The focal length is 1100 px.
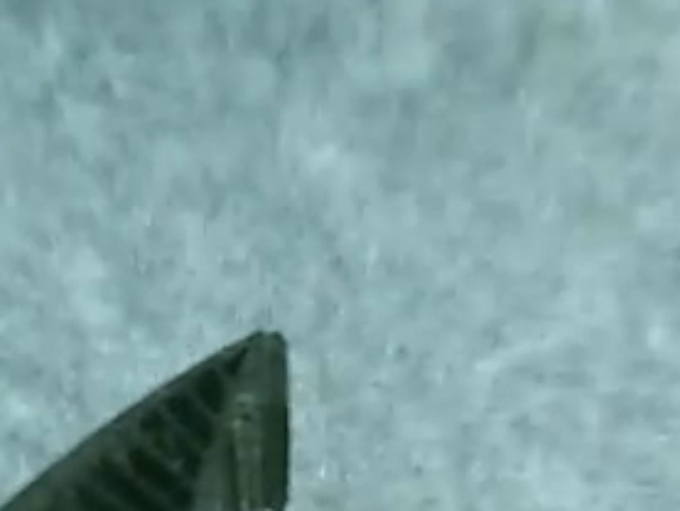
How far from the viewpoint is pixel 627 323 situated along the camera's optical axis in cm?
18.0

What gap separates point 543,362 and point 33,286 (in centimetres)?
8.2

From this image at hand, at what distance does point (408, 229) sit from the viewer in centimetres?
17.7

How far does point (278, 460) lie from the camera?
12.2cm

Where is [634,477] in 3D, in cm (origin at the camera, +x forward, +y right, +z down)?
(18.3, 4.8, 3.6)

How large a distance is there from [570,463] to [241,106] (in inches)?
3.08

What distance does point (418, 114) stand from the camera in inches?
6.88

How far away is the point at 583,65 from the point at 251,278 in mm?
63

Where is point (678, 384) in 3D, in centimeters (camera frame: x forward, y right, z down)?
(18.2, 5.5, 2.1)

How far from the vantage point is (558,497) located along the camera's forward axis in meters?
0.18

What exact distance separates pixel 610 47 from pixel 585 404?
58 mm

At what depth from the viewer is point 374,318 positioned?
178 millimetres

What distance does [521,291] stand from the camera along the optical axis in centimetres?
17.9

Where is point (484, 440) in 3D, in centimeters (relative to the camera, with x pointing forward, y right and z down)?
(18.1, 2.3, 3.0)

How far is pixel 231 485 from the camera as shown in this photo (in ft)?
0.37

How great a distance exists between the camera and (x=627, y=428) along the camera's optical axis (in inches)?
7.17

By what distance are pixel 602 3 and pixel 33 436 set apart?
113mm

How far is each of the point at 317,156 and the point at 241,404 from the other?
0.07 metres
